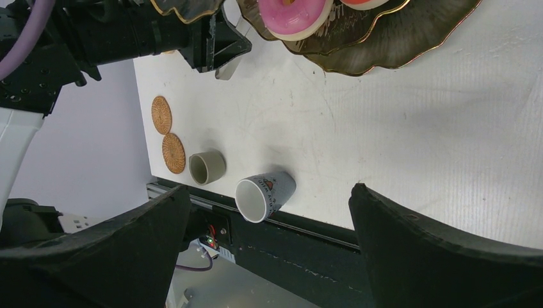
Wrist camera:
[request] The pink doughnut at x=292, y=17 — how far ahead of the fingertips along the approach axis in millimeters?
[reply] approximately 156 millimeters
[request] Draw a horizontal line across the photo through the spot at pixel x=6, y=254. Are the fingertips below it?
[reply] no
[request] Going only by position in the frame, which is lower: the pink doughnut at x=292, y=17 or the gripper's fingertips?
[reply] the gripper's fingertips
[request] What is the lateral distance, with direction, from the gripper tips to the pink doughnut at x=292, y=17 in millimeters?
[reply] right by 19 millimeters
